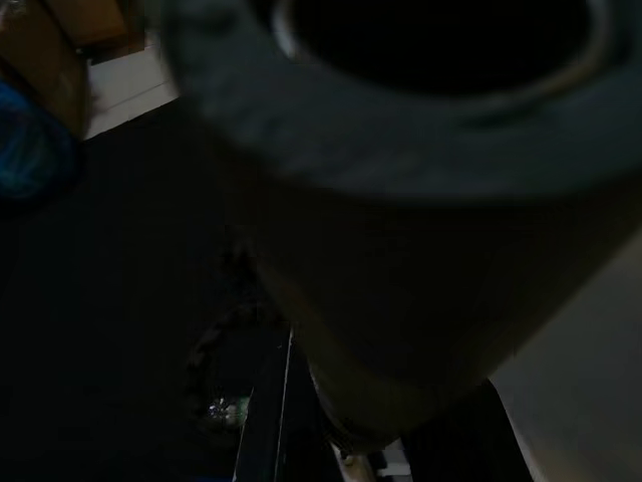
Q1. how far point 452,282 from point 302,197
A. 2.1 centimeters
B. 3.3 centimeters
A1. A

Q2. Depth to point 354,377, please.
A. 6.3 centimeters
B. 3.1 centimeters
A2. A

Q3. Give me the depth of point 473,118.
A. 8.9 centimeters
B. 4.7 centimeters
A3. B

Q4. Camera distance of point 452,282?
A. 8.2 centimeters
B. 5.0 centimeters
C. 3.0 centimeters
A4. B

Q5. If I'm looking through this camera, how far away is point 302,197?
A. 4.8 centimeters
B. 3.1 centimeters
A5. A

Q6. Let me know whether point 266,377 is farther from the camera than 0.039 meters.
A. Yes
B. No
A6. A

